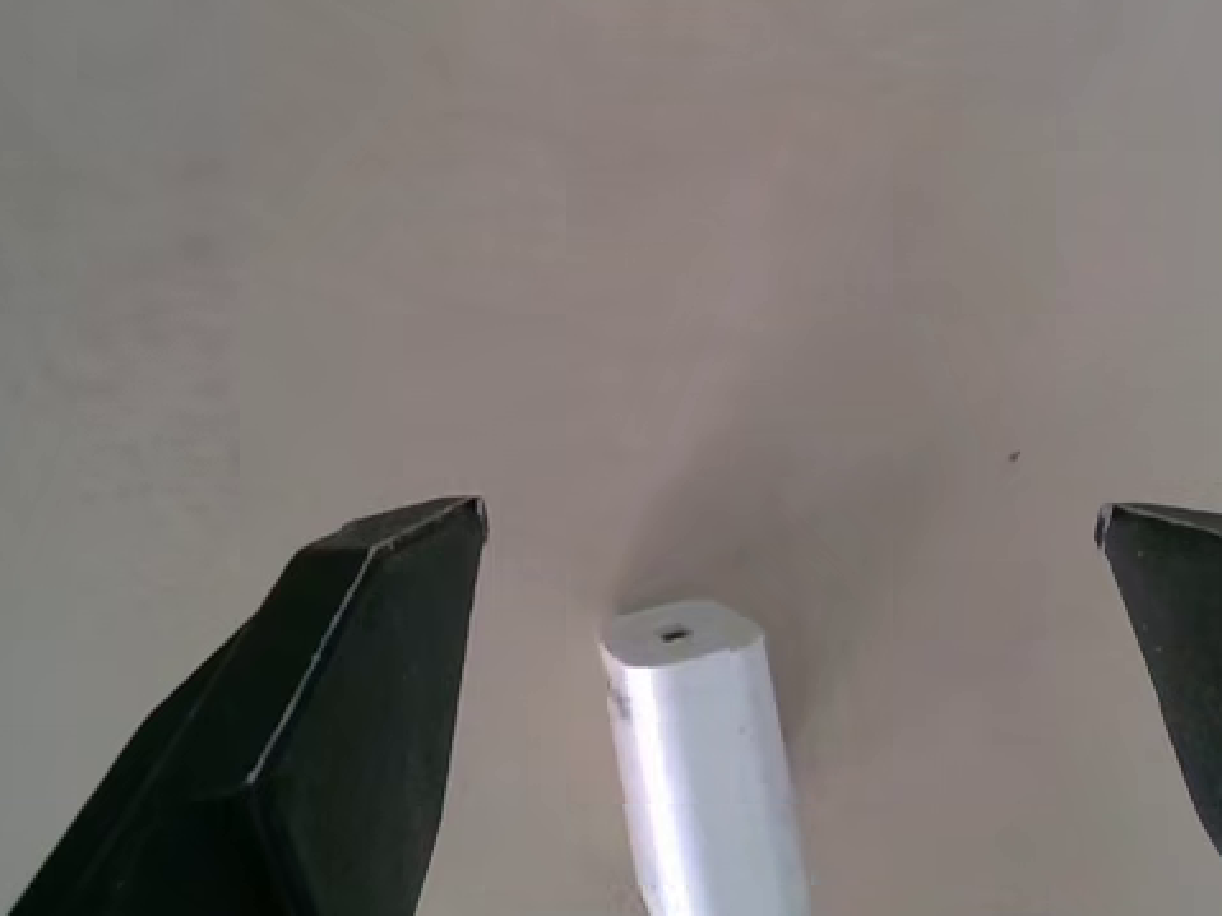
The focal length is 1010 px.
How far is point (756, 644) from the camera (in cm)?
16.8
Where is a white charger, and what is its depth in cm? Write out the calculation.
Position in the image: (702, 766)
Opposite edges: (623, 790), (787, 765)
Span in pixels = √((787 − 623)² + (790 − 765)²) = 166 px
Physical span ≈ 2.9 cm
Depth = focal length × physical span / span in pixels = 1010 × 2.9 / 166 = 17.6 cm
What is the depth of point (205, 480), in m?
0.166
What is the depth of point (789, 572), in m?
0.200
